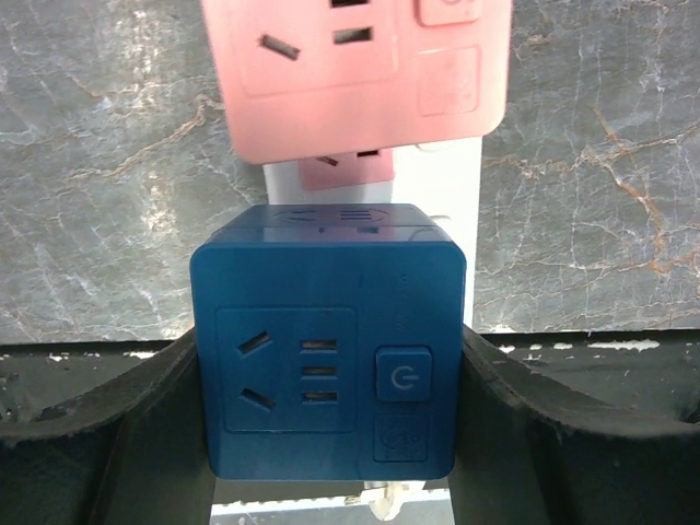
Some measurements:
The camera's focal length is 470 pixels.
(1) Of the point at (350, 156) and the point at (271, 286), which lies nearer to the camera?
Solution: Closer: the point at (271, 286)
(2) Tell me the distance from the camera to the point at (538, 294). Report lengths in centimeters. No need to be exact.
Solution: 25 cm.
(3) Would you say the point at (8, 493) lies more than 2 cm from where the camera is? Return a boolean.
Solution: true
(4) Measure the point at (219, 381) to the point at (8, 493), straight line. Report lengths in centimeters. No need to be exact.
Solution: Looks like 6 cm.
